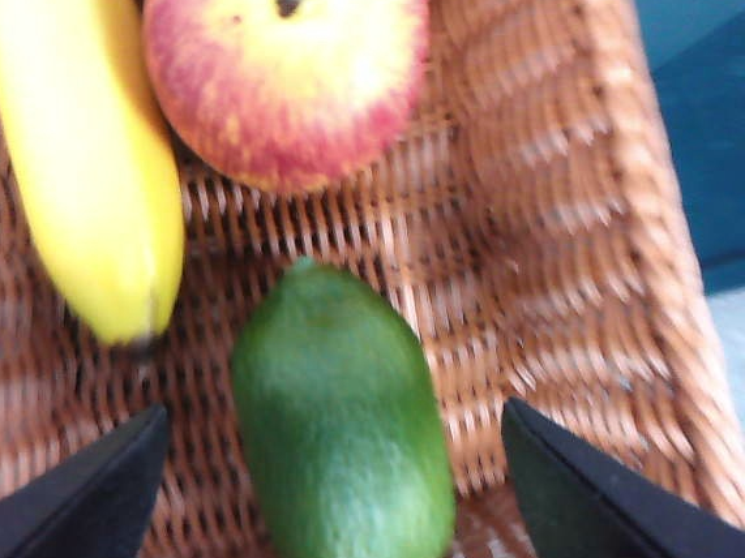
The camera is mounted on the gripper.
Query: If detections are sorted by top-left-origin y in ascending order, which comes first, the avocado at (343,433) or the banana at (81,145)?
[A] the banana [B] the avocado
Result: A
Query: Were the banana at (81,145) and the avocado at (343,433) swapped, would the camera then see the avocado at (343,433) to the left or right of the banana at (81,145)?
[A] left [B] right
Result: A
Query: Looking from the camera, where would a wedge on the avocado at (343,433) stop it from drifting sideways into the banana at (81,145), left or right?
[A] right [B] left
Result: B
